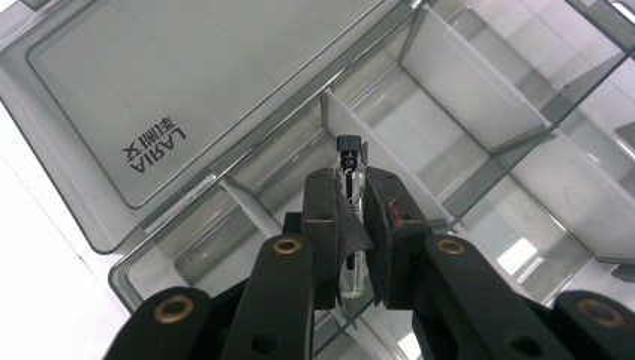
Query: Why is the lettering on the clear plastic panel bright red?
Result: It isn't red; it's dark.
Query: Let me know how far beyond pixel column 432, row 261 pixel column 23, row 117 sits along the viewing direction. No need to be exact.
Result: By about 9 centimetres.
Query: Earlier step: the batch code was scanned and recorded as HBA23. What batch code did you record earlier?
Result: HBA23
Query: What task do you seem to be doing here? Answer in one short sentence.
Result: I seem to be moving a small clear vial into or out of a divided storage box.
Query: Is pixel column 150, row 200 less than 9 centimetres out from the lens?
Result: nope
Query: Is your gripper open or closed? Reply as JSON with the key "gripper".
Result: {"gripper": "closed"}
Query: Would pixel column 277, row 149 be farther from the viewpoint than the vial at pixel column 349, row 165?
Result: yep
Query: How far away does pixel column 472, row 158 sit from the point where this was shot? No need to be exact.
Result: It's roughly 15 centimetres from the lens.
